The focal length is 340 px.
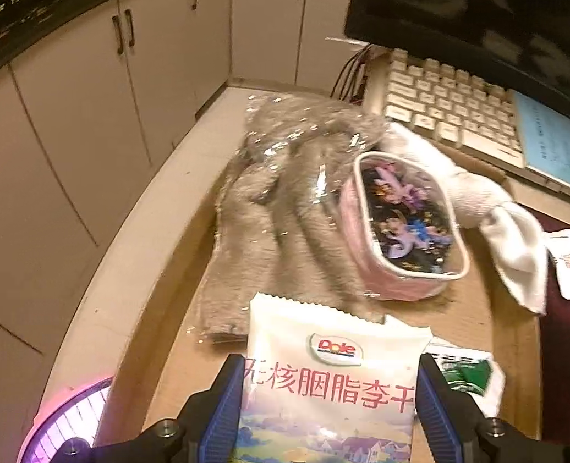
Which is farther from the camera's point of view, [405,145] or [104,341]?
[104,341]

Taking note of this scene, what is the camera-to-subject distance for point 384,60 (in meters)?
0.343

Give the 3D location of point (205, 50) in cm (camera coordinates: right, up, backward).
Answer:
(-37.0, 80.3, -131.8)

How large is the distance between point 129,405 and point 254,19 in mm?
1664

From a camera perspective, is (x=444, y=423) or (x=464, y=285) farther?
(x=464, y=285)

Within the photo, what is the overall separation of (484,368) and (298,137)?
0.567 feet

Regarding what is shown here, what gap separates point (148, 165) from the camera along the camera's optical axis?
47.63 inches

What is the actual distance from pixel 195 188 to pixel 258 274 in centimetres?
114.9

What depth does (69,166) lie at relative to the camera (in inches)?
30.98

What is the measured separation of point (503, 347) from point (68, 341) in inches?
44.47

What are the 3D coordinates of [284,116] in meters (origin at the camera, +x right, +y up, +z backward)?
(-0.002, 0.078, -0.219)

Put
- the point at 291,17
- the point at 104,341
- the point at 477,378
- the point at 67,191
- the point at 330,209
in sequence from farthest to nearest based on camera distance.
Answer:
the point at 291,17 → the point at 104,341 → the point at 67,191 → the point at 330,209 → the point at 477,378

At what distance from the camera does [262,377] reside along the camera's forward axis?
0.106m

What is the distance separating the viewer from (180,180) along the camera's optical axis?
4.217ft

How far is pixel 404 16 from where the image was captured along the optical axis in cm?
30.1

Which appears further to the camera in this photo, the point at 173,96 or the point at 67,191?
the point at 173,96

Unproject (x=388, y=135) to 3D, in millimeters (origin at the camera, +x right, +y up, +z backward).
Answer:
(77, 75, -245)

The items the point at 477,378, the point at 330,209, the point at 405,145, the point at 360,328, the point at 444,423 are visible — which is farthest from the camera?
the point at 405,145

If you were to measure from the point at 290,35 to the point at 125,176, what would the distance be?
979 mm

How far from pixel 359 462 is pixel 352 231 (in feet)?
0.406

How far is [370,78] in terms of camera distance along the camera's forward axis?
0.333 metres

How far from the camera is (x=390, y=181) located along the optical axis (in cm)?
21.4

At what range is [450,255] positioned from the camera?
187 millimetres
